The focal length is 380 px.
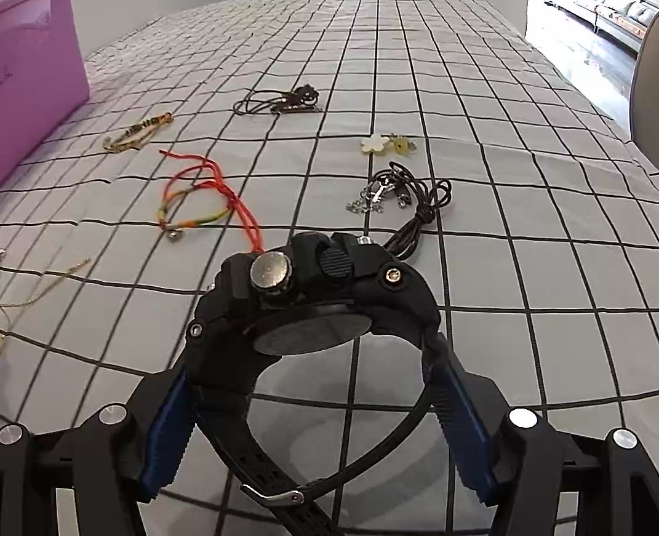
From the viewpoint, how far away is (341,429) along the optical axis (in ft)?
0.424

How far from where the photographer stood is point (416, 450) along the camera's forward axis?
0.121 metres

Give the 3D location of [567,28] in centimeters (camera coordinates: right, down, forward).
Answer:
(324.6, -316.7, 356.8)

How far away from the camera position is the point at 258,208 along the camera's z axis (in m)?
0.213

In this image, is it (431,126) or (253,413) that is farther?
(431,126)

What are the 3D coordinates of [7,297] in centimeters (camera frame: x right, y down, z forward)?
(-20.9, 2.2, 18.0)

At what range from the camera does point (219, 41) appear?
504 millimetres

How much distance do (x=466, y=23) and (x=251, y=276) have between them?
0.641m

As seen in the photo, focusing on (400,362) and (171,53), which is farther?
(171,53)

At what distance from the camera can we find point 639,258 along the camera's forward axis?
6.58 inches

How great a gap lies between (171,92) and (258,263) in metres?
0.370

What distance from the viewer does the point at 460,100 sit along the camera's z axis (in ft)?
0.974

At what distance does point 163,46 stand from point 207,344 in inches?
26.53

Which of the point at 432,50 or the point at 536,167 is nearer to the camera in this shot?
the point at 536,167

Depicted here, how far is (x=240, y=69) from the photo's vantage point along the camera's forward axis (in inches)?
15.03

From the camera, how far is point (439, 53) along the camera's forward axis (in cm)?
39.1

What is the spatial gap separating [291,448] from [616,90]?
3.814 metres

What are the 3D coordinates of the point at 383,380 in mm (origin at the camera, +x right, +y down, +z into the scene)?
(21, 43, 141)

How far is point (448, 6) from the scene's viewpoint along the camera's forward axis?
2.023 ft

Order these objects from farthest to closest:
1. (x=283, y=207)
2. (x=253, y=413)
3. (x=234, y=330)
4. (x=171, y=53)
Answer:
(x=171, y=53), (x=283, y=207), (x=253, y=413), (x=234, y=330)

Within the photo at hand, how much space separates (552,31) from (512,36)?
4.769 meters

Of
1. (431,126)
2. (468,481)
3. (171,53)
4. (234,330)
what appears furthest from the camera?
(171,53)

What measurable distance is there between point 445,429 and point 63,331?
0.185m
